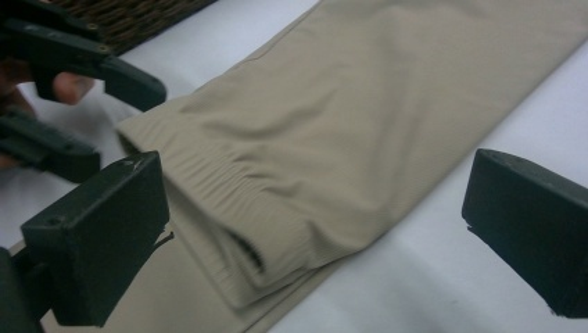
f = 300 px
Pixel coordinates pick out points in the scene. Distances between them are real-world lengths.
- Let me check the distance from the point at (440, 265) to the point at (520, 301).
- 3.0 cm
- Let me check the distance from the point at (508, 110) to the point at (82, 68).
- 24.4 cm
- Let me check the distance from the point at (99, 128) to the point at (490, 47).
- 28.7 cm
